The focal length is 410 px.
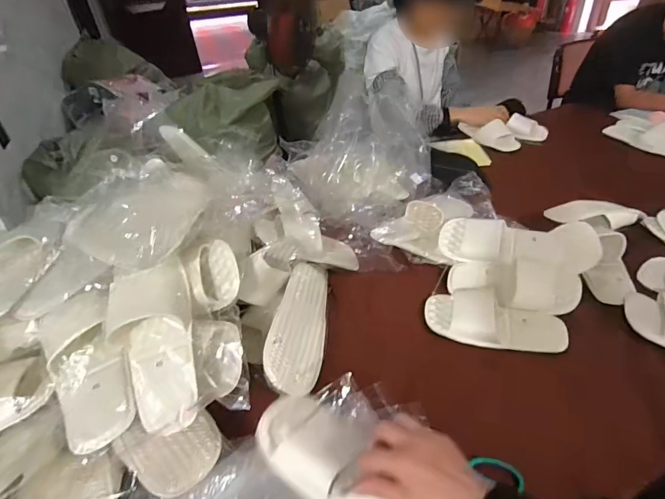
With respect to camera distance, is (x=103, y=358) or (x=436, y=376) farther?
(x=436, y=376)

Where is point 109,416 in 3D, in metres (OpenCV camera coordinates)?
(-0.300, 0.223, 0.587)

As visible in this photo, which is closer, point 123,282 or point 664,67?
point 123,282

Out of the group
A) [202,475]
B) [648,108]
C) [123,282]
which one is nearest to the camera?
[202,475]

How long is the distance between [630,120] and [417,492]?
1.35 meters

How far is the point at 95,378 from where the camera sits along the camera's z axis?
613mm

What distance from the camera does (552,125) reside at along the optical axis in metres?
1.26

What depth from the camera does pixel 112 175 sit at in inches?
31.93

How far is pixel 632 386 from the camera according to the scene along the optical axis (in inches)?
24.97

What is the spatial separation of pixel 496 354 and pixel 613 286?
27.3 centimetres

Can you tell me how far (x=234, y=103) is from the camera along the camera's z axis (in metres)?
1.85

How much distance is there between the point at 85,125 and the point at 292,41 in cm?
114.1

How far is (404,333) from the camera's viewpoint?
2.459 feet

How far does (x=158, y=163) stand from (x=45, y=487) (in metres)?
0.51

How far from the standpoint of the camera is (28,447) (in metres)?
0.56

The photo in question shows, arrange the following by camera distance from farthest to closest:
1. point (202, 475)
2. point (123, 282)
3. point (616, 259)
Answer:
1. point (616, 259)
2. point (123, 282)
3. point (202, 475)

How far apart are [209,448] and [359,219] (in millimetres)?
567

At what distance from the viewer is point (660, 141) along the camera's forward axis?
1113mm

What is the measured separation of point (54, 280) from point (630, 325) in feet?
3.07

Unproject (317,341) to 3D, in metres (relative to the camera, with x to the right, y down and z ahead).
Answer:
(-0.023, 0.152, 0.701)

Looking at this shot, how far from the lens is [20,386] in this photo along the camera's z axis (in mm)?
643

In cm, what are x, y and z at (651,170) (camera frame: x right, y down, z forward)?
(87.1, -21.8, 106.0)
